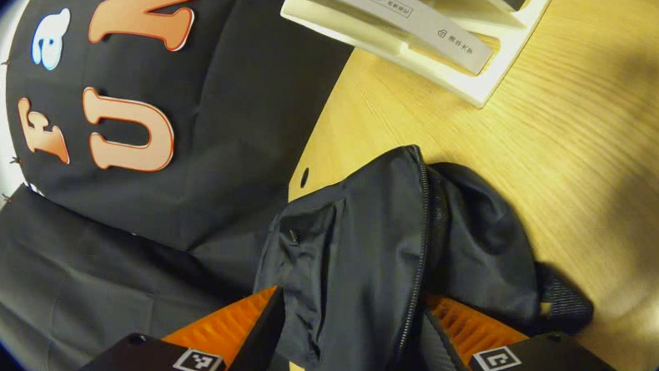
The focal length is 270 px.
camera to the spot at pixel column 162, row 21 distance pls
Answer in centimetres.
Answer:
40.0cm
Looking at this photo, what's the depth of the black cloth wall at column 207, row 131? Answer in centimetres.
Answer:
61.4cm
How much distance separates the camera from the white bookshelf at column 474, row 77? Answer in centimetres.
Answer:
17.9cm
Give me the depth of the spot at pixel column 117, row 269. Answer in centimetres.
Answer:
66.7cm
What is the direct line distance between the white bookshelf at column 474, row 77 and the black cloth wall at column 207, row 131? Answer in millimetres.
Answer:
612mm
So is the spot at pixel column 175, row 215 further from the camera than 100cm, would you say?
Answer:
Nope
